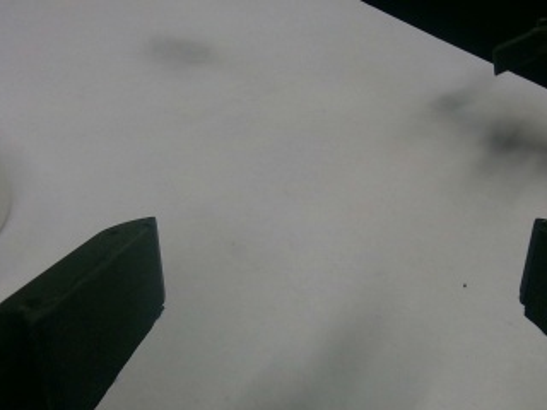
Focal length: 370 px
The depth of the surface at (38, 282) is 6.5 cm.
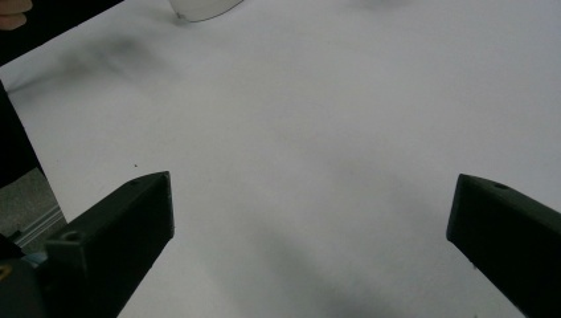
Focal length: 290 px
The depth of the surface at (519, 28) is 21.3 cm.
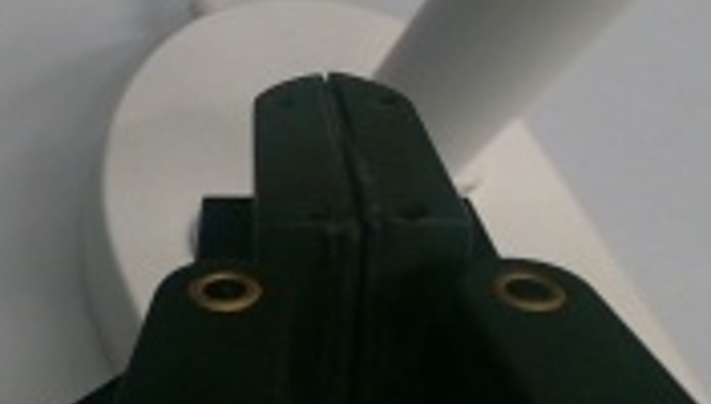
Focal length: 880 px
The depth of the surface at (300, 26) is 19.1 cm.
